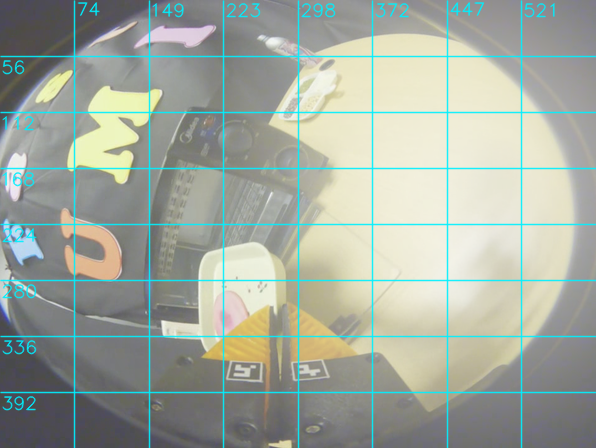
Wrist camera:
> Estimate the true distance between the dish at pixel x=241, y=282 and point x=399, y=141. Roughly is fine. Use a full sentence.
The direct distance between the dish at pixel x=241, y=282 and point x=399, y=141 works out to 9 inches.
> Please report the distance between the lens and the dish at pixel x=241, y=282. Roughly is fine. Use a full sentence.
The distance between the lens and the dish at pixel x=241, y=282 is 7 inches.
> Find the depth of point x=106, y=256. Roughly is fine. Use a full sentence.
Point x=106, y=256 sits 19 inches from the camera.
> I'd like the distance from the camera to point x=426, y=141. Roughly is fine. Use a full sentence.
From where the picture was taken, point x=426, y=141 is about 6 inches away.
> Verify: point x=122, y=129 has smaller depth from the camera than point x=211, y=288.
No.
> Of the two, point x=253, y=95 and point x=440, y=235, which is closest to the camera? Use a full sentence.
When point x=253, y=95 and point x=440, y=235 are compared by distance to the camera, the closer is point x=440, y=235.
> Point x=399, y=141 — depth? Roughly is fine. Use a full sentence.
Point x=399, y=141 sits 7 inches from the camera.
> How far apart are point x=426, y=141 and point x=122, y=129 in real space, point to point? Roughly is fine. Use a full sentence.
The Euclidean distance from point x=426, y=141 to point x=122, y=129 measures 29 inches.
